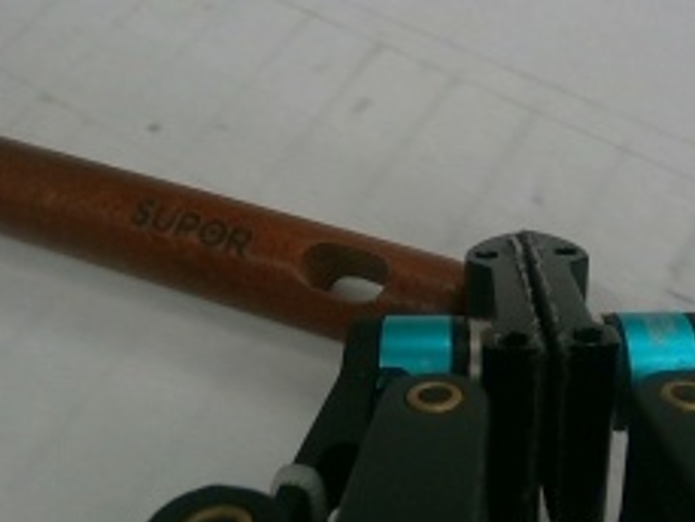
Q: Give the depth of the surface at [271, 377] relative to the camera. [centimetres] Roughly is fine. Leave out the unit.
A: 12
Q: What's the distance to the surface at [277, 459] from the camera position? [centimetres] Roughly is fine. Leave out the unit.
A: 11
Q: i need the depth for the surface at [119, 493]
[centimetres] Roughly is fine. Leave out the unit.
A: 11
